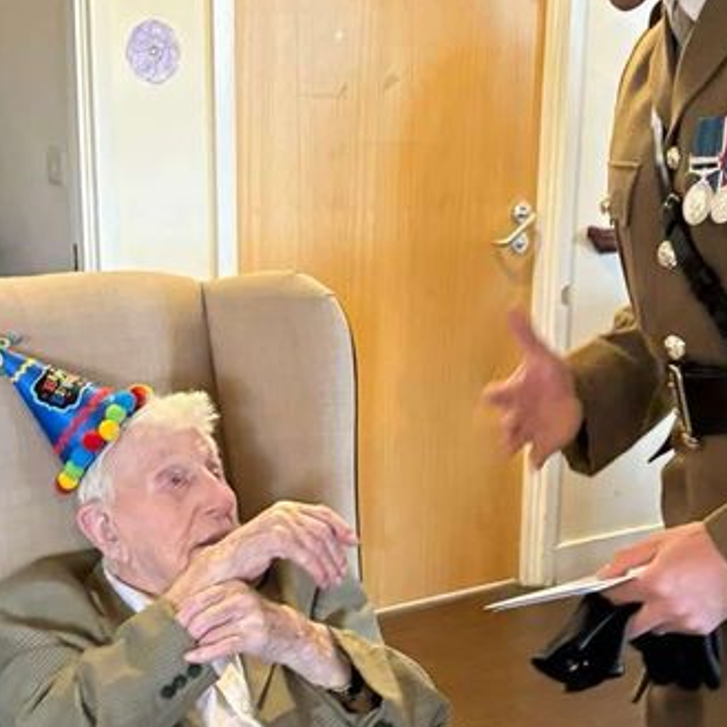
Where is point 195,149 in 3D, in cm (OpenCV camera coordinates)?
(-33, -42, 251)

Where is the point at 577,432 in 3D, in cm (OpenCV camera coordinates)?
(24, 7, 140)

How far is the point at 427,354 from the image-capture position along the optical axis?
295cm

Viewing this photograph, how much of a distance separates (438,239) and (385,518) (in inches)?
26.1

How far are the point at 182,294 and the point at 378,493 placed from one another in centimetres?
138

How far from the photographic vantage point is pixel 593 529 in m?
3.27

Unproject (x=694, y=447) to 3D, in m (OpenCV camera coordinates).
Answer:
(0.32, 0.08, 1.23)

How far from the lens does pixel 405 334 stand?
2906mm

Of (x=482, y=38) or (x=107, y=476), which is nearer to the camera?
(x=107, y=476)

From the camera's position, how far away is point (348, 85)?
2674 millimetres

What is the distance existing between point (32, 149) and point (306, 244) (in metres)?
0.65

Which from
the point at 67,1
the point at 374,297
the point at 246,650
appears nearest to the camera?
the point at 246,650

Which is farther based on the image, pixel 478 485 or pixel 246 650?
pixel 478 485

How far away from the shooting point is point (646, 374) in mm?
1424

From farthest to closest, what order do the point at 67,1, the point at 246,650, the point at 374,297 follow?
the point at 374,297, the point at 67,1, the point at 246,650

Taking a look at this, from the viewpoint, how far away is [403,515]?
304 cm

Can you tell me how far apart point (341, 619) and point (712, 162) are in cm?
74

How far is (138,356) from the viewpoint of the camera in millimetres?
1643

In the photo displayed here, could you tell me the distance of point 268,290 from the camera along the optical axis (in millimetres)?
1665

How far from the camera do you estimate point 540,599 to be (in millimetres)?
1283

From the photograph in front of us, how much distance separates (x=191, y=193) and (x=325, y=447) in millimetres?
1016

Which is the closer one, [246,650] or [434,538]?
[246,650]

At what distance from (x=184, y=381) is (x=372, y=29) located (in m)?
1.25
